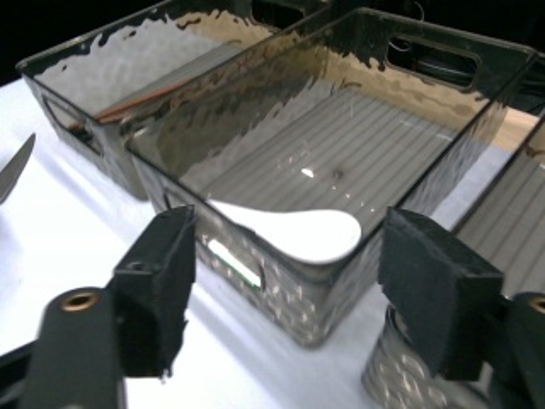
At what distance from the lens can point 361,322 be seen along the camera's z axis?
0.22m

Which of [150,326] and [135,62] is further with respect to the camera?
[135,62]

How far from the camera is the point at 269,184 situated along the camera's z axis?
30.0 cm

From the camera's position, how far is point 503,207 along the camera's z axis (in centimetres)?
27.4

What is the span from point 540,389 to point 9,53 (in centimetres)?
91.7

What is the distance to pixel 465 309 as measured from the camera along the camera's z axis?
0.07 m

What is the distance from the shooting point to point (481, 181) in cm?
29.0

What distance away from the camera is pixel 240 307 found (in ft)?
0.75

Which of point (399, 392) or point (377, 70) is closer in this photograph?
point (399, 392)

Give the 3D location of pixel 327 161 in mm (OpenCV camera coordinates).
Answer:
(46, -37, 315)

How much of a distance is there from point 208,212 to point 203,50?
1.106 ft

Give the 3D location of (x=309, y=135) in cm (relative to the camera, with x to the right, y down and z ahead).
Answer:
(3.3, -6.3, 34.0)

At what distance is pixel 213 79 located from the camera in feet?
0.93

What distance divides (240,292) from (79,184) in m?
0.19

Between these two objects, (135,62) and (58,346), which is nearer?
(58,346)

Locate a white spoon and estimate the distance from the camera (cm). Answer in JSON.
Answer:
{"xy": [292, 230], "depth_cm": 25.4}

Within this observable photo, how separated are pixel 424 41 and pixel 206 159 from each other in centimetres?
21.1

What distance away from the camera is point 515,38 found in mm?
1195
